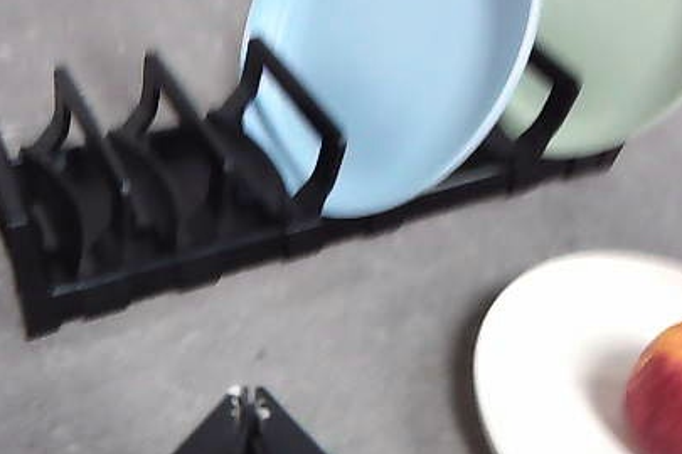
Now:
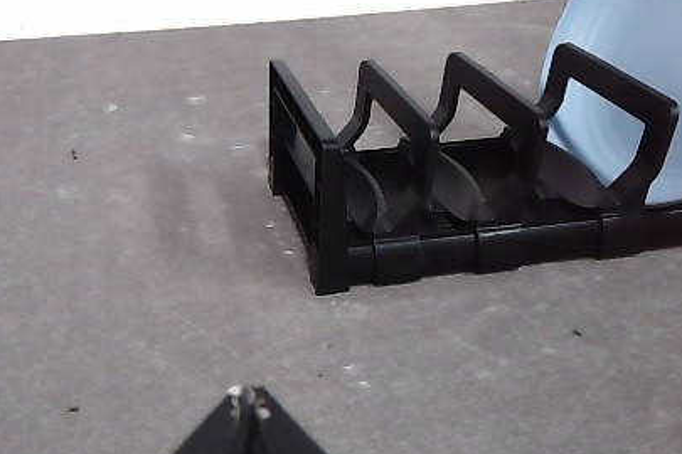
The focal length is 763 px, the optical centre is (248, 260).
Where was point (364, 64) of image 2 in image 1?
[60, 71]
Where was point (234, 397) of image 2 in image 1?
on the gripper
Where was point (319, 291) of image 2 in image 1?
[29, 335]
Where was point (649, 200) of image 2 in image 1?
[324, 212]
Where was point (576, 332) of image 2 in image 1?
[261, 354]
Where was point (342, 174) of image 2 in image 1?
[35, 242]
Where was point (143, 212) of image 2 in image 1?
out of view
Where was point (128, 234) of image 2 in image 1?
out of view
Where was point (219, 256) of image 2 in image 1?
out of view
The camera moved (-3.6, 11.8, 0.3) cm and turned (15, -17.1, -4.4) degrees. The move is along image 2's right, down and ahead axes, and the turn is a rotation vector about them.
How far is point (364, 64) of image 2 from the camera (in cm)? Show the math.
In image 1: (60, 71)
Lens distortion: small
Without the rotation = (60, 71) rotated by (-15, 17.1, 4.4) degrees = (301, 273)
Parallax in y = 273 - 64 = 209 px
Pixels from centre = 273 - 260 = 13 px
Depth = (focal length * move down - pixels from centre * move ahead) / parallax = (763 * 11.8 - 13 * 0.3) / 209 = (9003.4 - 3.9) / 209 = 8999.5 / 209 = 43.1 cm
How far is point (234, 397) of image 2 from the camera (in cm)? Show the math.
In image 1: it moves with the camera, so can't triangulate
Depth by eye ≈ 12.4 cm
